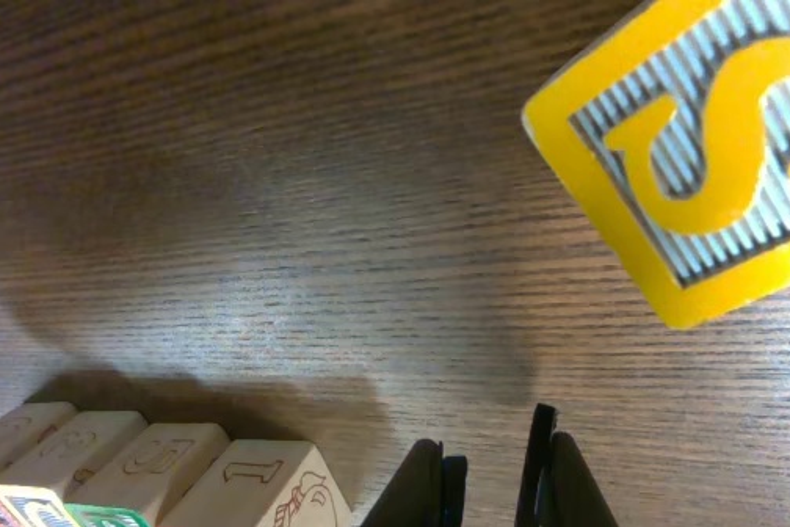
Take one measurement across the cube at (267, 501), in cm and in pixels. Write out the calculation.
Actual size ≈ 4.2 cm
Opposite edges: (181, 501), (345, 501)
Size in the image = 345 - 181 = 164 px
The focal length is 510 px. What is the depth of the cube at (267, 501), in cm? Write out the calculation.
Depth = focal length × actual size / size in the image = 510 × 4.2 / 164 = 13.1 cm
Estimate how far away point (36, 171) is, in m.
0.120
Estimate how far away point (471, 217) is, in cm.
9.3
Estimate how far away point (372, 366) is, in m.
0.118
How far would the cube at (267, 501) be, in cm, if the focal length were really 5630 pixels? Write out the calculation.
Depth = focal length × actual size / size in the image = 5630 × 4.2 / 164 = 144.2 cm
